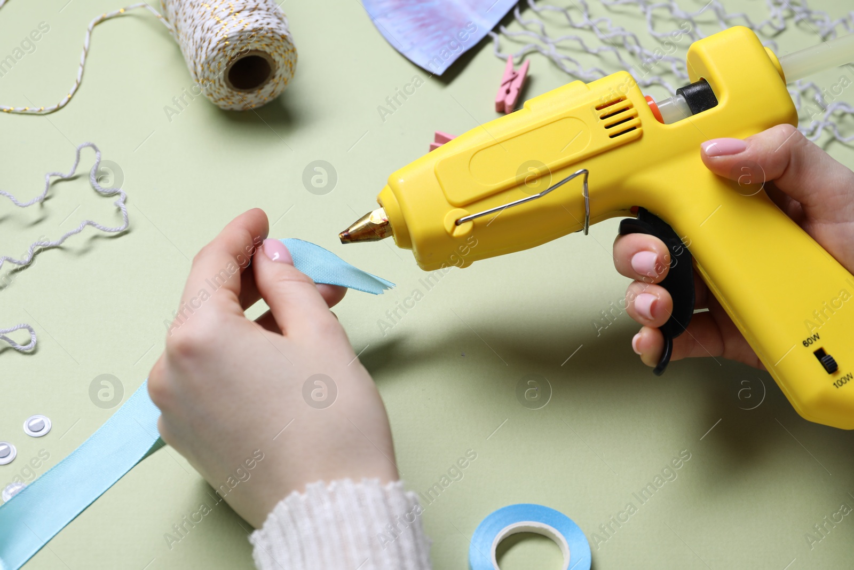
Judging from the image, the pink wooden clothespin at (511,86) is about 29 millimeters long.
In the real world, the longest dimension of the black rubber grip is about 63 millimeters.
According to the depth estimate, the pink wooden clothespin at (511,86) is 508 millimeters from the camera.
